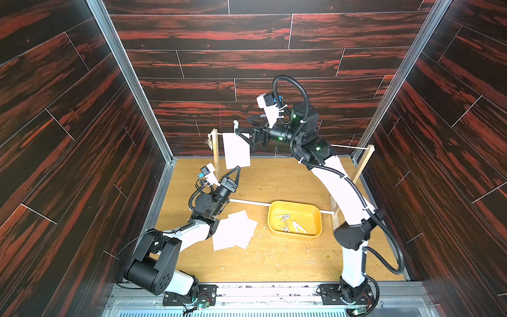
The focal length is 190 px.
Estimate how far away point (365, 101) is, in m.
0.96
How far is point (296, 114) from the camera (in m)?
0.49
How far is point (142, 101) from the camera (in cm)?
93.2
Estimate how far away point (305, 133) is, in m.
0.51
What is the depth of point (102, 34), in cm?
72.0
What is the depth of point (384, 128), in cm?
99.8
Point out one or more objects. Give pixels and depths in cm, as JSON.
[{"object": "yellow plastic tray", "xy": [290, 218], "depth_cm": 96.1}]
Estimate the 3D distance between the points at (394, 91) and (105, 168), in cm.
127.9
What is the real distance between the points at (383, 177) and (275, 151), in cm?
59.8
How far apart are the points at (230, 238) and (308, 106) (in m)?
0.68
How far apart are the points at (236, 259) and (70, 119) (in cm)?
76.6
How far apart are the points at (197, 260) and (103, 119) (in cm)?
67.0
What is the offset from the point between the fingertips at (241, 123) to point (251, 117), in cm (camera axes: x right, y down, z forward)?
3.4, -2.7, 2.1
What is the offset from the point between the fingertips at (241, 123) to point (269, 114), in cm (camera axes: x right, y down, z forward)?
8.3, -0.6, -7.3
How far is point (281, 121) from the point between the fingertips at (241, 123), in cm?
13.3
